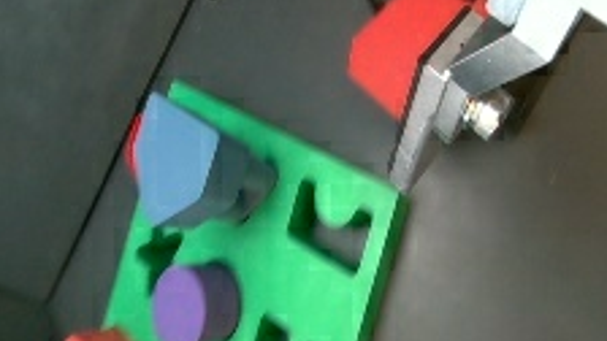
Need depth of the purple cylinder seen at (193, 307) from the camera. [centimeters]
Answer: 31.1 cm, roughly.
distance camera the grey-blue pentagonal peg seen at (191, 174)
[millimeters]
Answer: Somewhere near 264 mm.
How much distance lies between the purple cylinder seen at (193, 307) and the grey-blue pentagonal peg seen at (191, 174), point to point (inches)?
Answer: Estimated: 3.5 in.
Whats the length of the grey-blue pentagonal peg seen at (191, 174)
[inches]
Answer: Around 3.9 in long.
